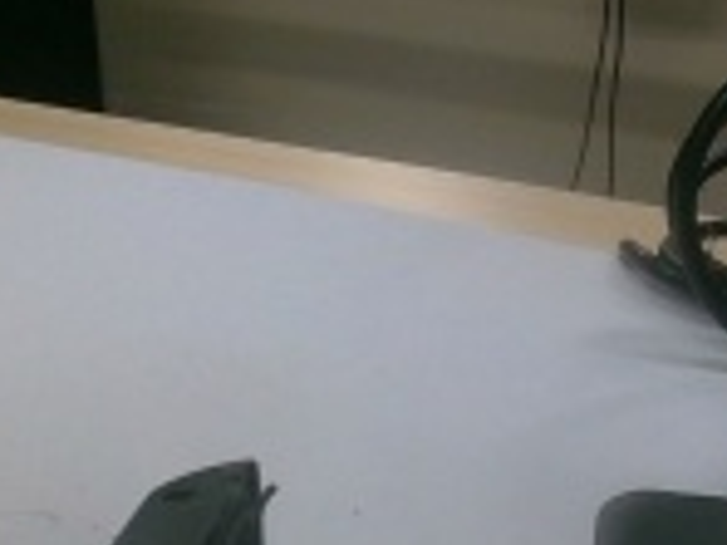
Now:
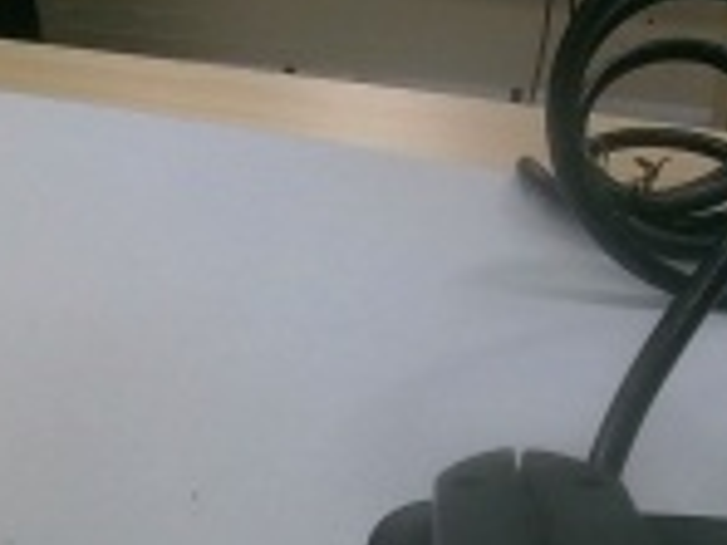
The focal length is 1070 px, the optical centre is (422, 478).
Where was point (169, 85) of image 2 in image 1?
[278, 163]
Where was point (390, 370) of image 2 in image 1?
[524, 415]
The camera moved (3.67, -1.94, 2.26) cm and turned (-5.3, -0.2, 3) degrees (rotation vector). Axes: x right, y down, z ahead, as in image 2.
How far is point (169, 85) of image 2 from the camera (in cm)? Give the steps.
Same point in image 1: (278, 163)
Lens distortion: small
Corrected for the turn = (278, 163) rotated by (5.3, 0.2, -3) degrees = (258, 61)
Disparity in x = 258 − 169 = 89 px
Pixels from centre = 258 − 422 = -164 px
Depth = (focal length × move right − pixels from centre × move ahead) / disparity = (1070 × 3.67 − (-164) × 2.26) / 89 = (3926.9 − (-370.64)) / 89 = 4297.54 / 89 = 48.3 cm
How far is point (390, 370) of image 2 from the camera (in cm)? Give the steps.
Same point in image 1: (524, 415)
Lens distortion: small
Corrected for the turn = (524, 415) rotated by (5.3, 0.2, -3) degrees = (523, 309)
Disparity in x = 523 − 390 = 133 px
Pixels from centre = 523 − 422 = 101 px
Depth = (focal length × move right − pixels from centre × move ahead) / disparity = (1070 × 3.67 − 101 × 2.26) / 133 = (3926.9 − 228.26) / 133 = 3698.64 / 133 = 27.8 cm
